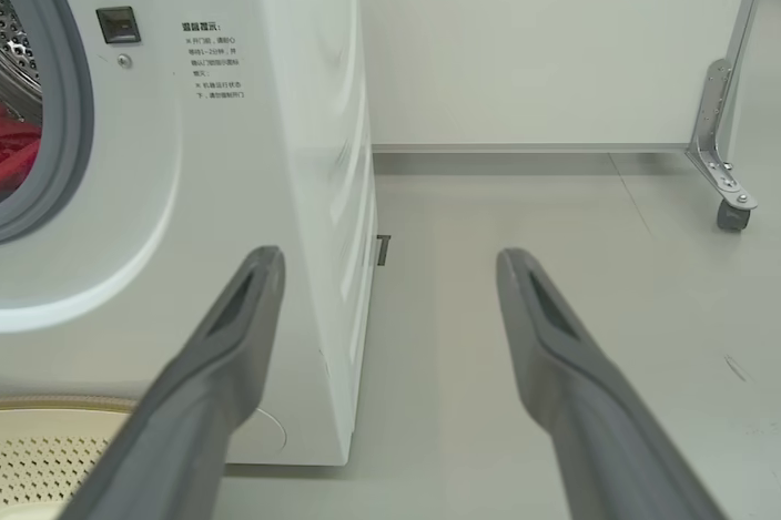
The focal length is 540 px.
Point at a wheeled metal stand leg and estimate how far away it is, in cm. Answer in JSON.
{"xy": [737, 201], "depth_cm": 84.1}
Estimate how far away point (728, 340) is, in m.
0.684
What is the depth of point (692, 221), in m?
0.904
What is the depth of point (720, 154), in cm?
99.0
